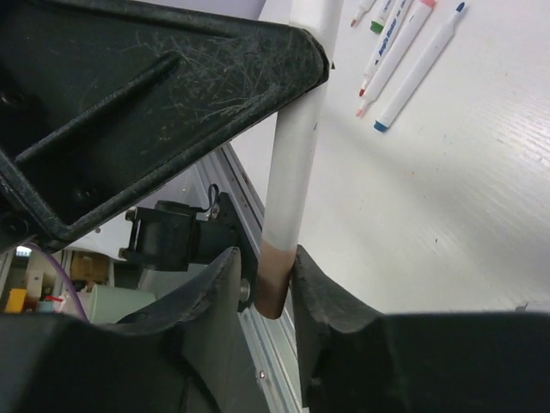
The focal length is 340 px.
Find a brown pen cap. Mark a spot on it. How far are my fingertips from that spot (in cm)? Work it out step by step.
Where the fingertips would meet: pixel (264, 252), depth ≈ 14.9 cm
Brown pen cap: pixel (271, 280), depth ≈ 11.8 cm
Forward = object depth − fingertip depth = 11.8 − 14.9 = -3.1 cm
Right of the fingertips ≈ 0.4 cm
Down from the fingertips ≈ 0.5 cm
Total distance = √(forward² + right² + down²) = √((-3.1)² + 0.4² + 0.5²) = 3.2 cm
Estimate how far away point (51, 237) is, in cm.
9.4
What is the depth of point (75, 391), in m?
0.03
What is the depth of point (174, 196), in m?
0.76
